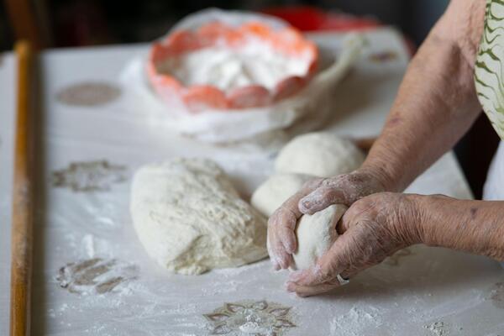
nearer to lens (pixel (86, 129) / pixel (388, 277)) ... Pixel (388, 277)
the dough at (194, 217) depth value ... 1.26 m
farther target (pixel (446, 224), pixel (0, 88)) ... Pixel (0, 88)
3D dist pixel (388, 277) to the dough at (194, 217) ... 0.25 m
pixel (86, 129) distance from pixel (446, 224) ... 0.67 m
